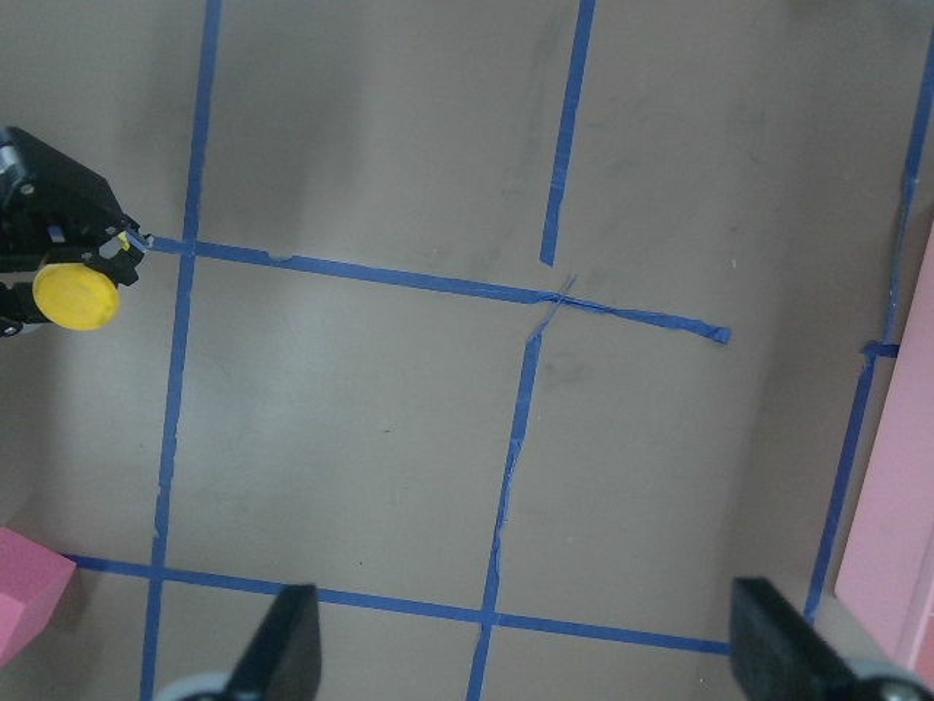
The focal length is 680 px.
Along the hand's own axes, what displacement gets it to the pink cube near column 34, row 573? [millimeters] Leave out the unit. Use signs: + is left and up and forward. (+312, -123, +285)
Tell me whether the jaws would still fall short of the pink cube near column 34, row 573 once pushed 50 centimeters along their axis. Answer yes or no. No
